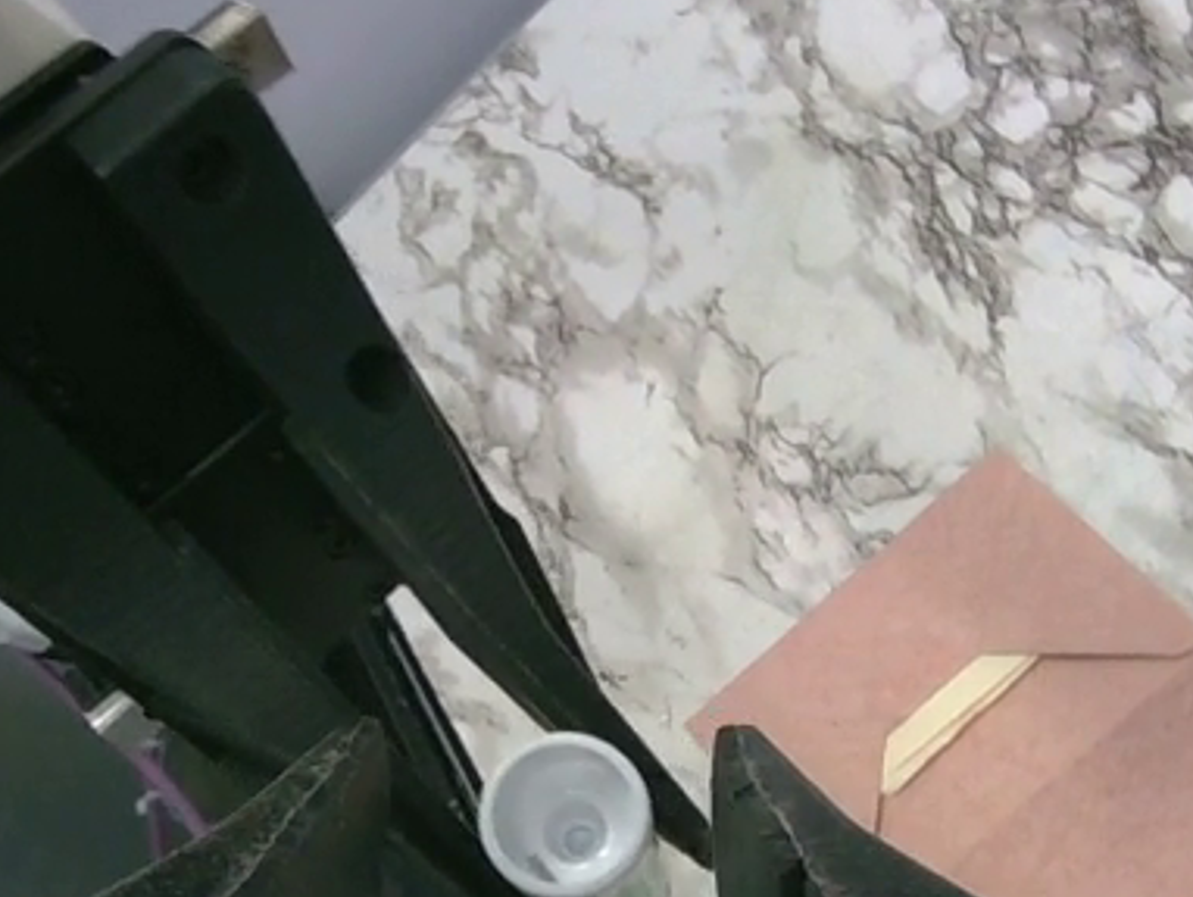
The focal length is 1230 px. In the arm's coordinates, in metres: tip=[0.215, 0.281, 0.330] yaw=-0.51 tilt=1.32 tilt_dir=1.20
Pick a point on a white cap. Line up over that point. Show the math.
White cap: at (566, 814)
Spot straight below the gripper: (545, 750)
Offset right in the picture ≈ 0.001 m
Offset up in the picture ≈ -0.008 m
Picture right, in the arm's axes = (cos(yaw), sin(yaw)) = (cos(-0.51), sin(-0.51)) = (0.873, -0.488)
Picture up, in the arm's axes = (-sin(yaw), cos(yaw)) = (0.488, 0.873)
Move = offset right * picture right + offset up * picture up = 0.001 * (0.873, -0.488) + (-0.008) * (0.488, 0.873) = (-0.003, -0.007) m
New position = tip + move = (0.215, 0.281) + (-0.003, -0.007) = (0.212, 0.274) m
Length of the move = sqrt((-0.003)^2 + (-0.007)^2) = 0.008 m
Lined up before the move (within 0.02 m)? 0.008 < 0.02, so yes
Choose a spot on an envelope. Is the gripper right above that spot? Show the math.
Envelope: at (1072, 801)
Spot straight below the gripper: (545, 750)
Offset right in the picture ≈ 0.014 m
Offset up in the picture ≈ 0.056 m (measured parallel to the ground, though from here the point appears below the landing spot)
Picture right, in the arm's axes = (cos(yaw), sin(yaw)) = (cos(-0.51), sin(-0.51)) = (0.873, -0.488)
Picture up, in the arm's axes = (-sin(yaw), cos(yaw)) = (0.488, 0.873)
Move = offset right * picture right + offset up * picture up = 0.014 * (0.873, -0.488) + 0.056 * (0.488, 0.873) = (0.040, 0.042) m
New position = tip + move = (0.215, 0.281) + (0.040, 0.042) = (0.255, 0.323) m
Length of the move = sqrt(0.040^2 + 0.042^2) = 0.058 m
Lined up (within 0.02 m)? 0.058 >= 0.02, so no
